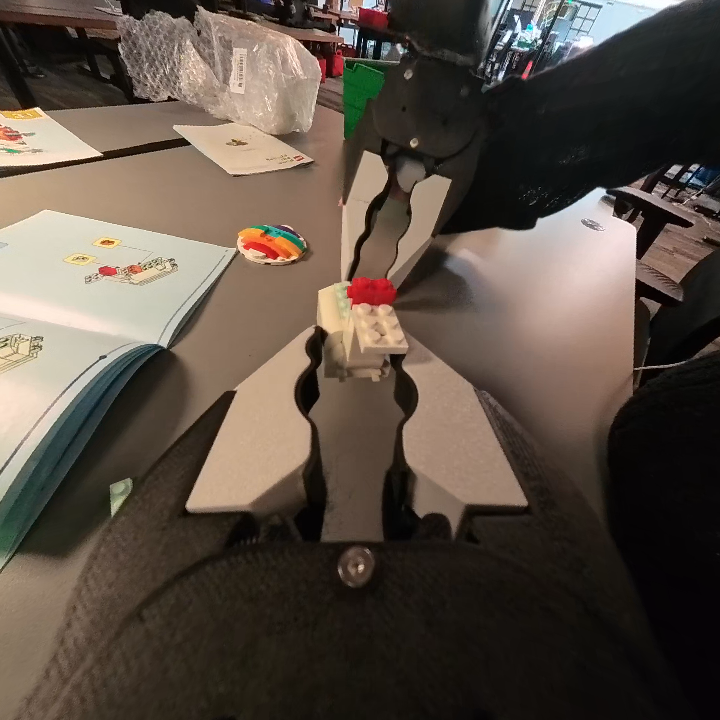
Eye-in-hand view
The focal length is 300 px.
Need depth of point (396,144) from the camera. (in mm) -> 219 mm.
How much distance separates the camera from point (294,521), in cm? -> 14.7 cm.
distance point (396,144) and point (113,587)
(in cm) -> 26.5 cm.
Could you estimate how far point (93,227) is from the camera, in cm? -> 26.6 cm.
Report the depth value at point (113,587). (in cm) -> 5.1 cm.
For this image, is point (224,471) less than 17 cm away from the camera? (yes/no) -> Yes.
